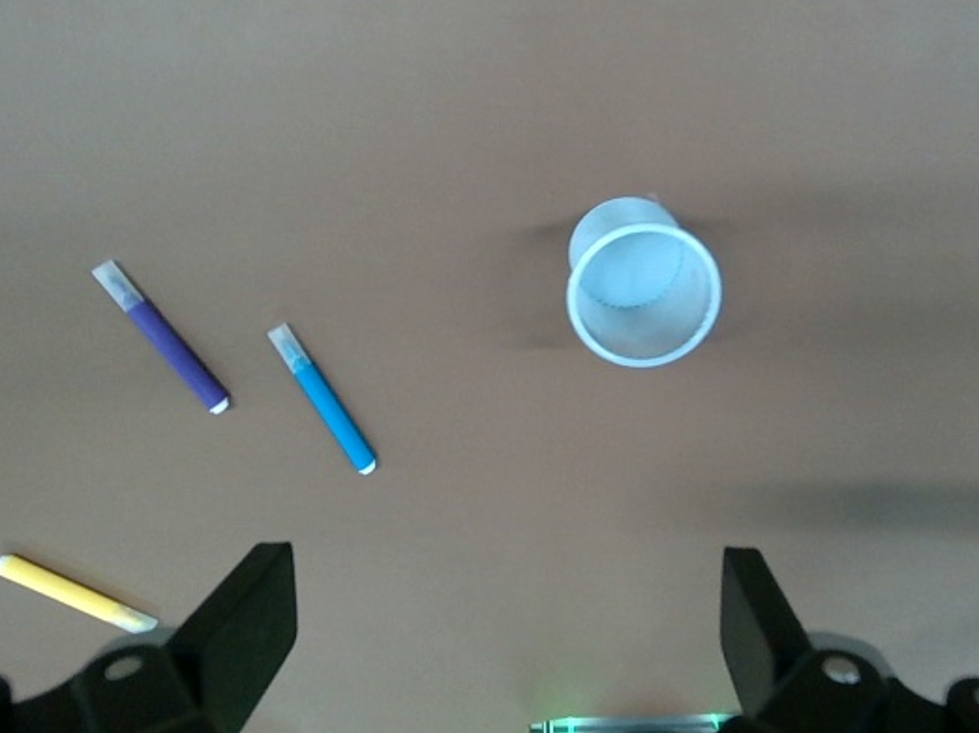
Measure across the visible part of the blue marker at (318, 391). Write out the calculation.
True span: about 13.3 cm
Opposite edges: (275, 326), (372, 472)
Apparent span = sqrt((372 - 275)^2 + (472 - 326)^2) = 175 px
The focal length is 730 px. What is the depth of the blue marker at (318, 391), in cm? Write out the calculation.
Distance from the camera = focal length * true span / apparent span = 730 * 13.3 / 175 = 55.5 cm
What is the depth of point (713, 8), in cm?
46.7
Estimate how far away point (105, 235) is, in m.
0.505
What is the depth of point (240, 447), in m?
0.562
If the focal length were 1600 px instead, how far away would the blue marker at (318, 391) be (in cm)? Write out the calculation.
Distance from the camera = focal length * true span / apparent span = 1600 * 13.3 / 175 = 121.6 cm
